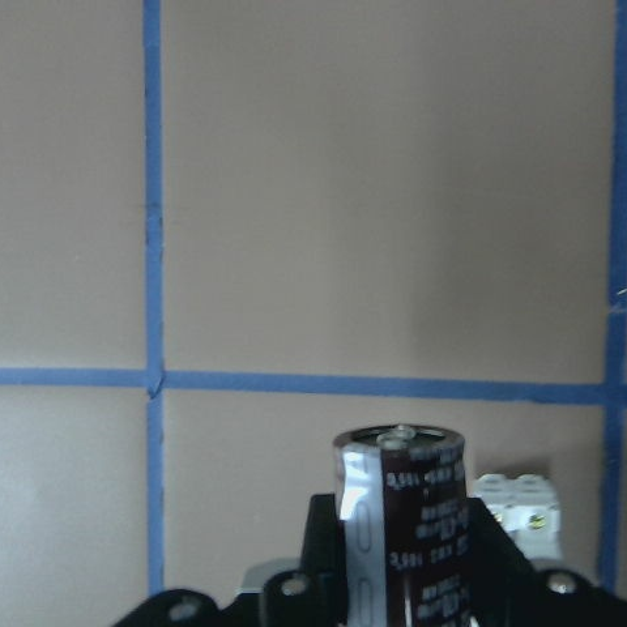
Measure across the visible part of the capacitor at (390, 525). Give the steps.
Physical size ≈ 2.7 cm
Opposite edges: (343, 527), (467, 524)
Size in the image = √((467 − 343)² + (527 − 524)²) = 124 px
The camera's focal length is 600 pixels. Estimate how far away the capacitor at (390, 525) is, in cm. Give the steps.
Depth = focal length × physical size ÷ size in the image = 600 × 2.7 ÷ 124 = 13.1 cm
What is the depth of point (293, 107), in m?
0.31
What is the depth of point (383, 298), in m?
0.31
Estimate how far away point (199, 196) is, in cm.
32.4
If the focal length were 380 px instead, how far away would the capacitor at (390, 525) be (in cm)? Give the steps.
Depth = focal length × physical size ÷ size in the image = 380 × 2.7 ÷ 124 = 8.3 cm
